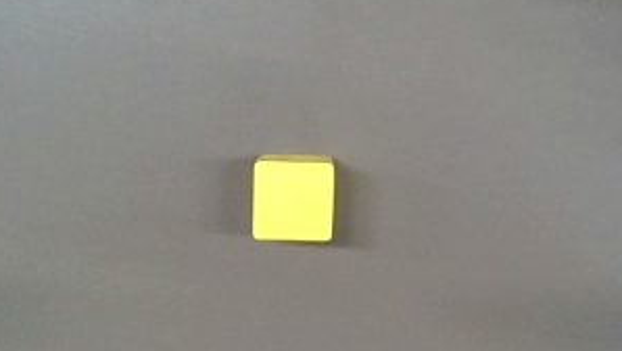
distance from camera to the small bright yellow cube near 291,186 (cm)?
49.6 centimetres
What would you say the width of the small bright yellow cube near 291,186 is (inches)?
1.9 inches
